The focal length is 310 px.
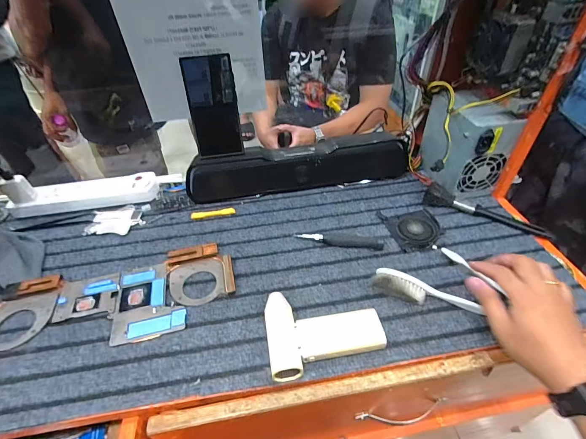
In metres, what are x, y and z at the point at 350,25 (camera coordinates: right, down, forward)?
(0.183, -0.619, 1.001)

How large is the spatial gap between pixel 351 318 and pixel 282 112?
84.0 cm

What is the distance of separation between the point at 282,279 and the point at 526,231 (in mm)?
410

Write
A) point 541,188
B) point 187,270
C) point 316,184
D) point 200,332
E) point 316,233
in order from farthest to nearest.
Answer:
point 541,188, point 316,184, point 316,233, point 187,270, point 200,332

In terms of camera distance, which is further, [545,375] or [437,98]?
[437,98]

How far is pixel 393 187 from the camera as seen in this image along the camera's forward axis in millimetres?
627

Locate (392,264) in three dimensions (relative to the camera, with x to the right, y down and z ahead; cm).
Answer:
(15.5, 7.0, 49.0)

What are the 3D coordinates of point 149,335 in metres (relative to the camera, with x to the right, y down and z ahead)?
(-0.189, 0.153, 0.412)

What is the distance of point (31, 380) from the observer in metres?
0.38

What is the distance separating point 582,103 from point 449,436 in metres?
0.96

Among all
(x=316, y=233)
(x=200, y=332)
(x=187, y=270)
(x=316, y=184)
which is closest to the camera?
(x=200, y=332)

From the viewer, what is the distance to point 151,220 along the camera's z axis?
58.0 centimetres

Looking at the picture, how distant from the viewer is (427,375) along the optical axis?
0.37 metres

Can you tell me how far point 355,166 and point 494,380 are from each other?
0.44 m

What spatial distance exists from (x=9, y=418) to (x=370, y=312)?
0.43 m

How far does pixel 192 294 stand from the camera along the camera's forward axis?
1.506 feet

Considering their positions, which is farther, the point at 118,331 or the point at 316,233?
the point at 316,233

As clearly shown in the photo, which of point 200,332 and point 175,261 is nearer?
point 200,332

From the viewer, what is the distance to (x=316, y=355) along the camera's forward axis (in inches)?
14.51

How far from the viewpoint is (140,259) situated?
1.689ft

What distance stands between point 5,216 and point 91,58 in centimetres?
91.8

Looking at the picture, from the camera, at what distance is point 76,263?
1.685 feet

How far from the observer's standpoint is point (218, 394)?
0.36 meters
